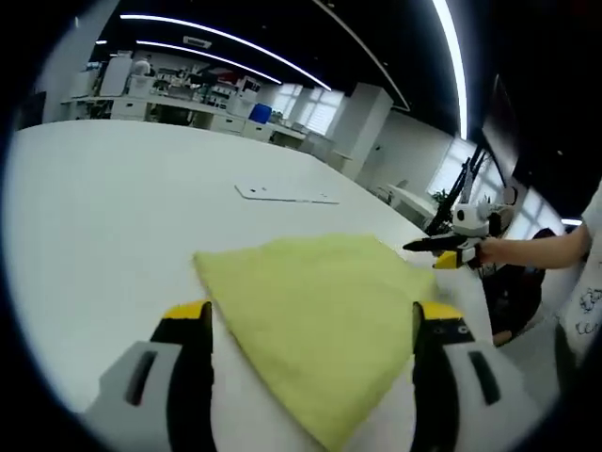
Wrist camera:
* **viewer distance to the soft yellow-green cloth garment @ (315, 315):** 19 cm
